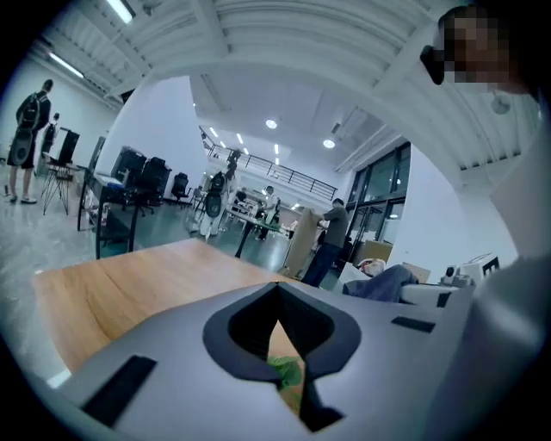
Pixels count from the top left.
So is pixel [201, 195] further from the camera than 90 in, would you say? Yes.
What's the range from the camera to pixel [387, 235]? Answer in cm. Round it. 286 cm.
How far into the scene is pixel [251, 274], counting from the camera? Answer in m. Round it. 0.84 m.
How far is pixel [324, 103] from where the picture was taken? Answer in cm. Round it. 360 cm.
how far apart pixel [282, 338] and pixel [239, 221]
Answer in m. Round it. 5.50 m.
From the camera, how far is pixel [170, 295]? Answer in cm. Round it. 37 cm.
